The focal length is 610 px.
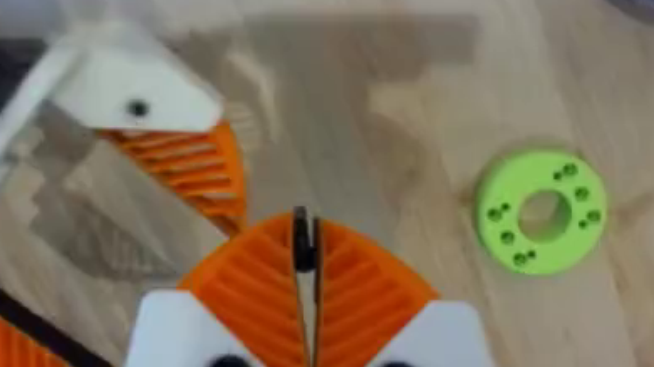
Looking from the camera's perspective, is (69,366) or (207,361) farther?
(69,366)

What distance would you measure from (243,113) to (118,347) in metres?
0.199

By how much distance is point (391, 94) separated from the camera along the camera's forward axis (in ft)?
1.369

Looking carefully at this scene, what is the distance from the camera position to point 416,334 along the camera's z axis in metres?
0.154

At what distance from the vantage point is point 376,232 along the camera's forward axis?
1.441 ft

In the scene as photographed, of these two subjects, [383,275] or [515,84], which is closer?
[383,275]

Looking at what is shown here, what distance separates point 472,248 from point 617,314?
0.128 meters

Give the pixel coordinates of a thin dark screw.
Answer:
[301, 243]

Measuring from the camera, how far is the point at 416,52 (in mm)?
412

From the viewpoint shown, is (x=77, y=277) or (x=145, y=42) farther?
(x=77, y=277)

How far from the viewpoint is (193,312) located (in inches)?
6.01

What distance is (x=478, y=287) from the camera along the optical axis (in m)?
0.455

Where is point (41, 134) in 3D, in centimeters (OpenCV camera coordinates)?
(-19.2, -3.2, 40.6)

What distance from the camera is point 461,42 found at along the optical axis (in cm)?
41.3

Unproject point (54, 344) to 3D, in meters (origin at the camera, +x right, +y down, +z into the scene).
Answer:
(-0.123, 0.073, 0.270)

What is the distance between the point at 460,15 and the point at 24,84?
28.4 centimetres

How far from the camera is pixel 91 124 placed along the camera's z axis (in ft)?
0.767

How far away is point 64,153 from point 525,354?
36.9 centimetres
